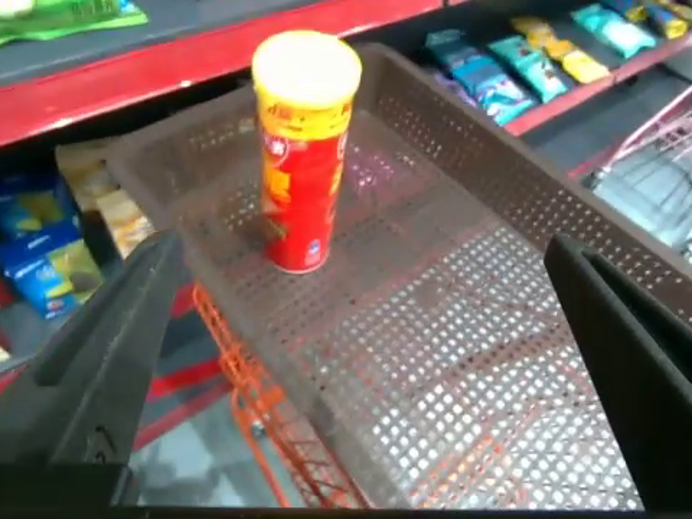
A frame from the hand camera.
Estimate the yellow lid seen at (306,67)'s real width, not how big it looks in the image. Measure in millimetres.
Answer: 69 mm
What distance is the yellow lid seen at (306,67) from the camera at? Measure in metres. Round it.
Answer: 0.30 m
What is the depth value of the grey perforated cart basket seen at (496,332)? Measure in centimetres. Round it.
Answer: 45 cm
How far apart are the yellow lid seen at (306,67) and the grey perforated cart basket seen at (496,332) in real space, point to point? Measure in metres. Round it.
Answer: 0.30 m
